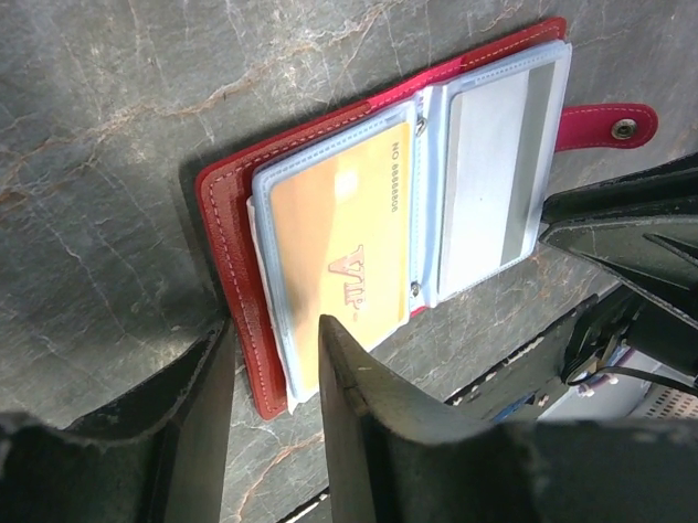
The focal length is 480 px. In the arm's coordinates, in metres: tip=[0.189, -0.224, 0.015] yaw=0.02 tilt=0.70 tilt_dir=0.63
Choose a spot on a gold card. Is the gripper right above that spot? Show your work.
Gold card: at (339, 204)
Going straight down, the gripper lands at: (270, 323)
Offset right in the picture ≈ 0.024 m
Offset up in the picture ≈ 0.035 m
Picture right, in the arm's axes = (cos(yaw), sin(yaw)) = (cos(0.02), sin(0.02)) = (1.000, 0.020)
Picture up, in the arm's axes = (-sin(yaw), cos(yaw)) = (-0.020, 1.000)
Move = offset right · picture right + offset up · picture up = 0.024 · (1.000, 0.020) + 0.035 · (-0.020, 1.000) = (0.023, 0.035) m
Goal = tip + move = (0.189, -0.224) + (0.023, 0.035) = (0.212, -0.189) m
Length of the move = √(0.023² + 0.035²) = 0.042 m
Lined up (within 0.02 m)? 0.042 ≥ 0.02, so no
